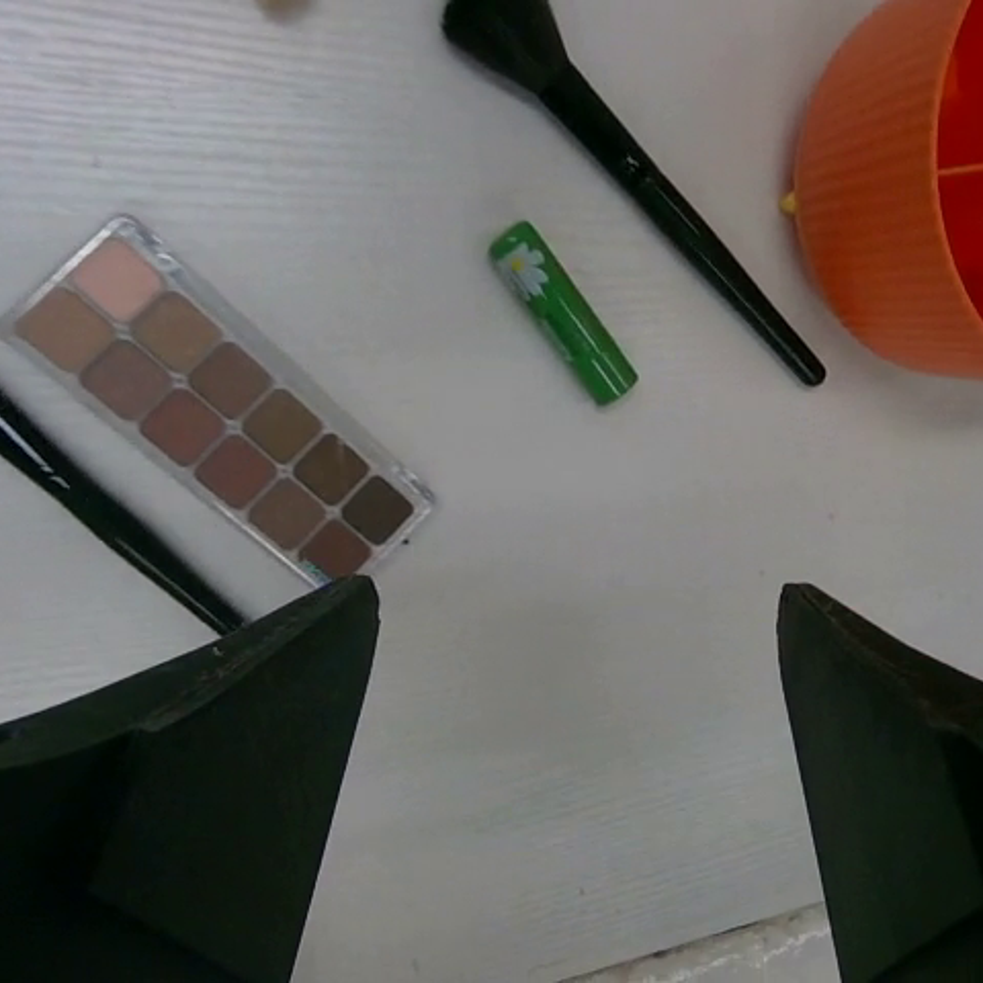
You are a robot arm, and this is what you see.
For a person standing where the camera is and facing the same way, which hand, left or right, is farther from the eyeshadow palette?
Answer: right
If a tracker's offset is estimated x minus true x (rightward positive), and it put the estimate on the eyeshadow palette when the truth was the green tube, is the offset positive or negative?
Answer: negative
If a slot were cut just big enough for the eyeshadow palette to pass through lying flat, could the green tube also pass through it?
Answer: yes
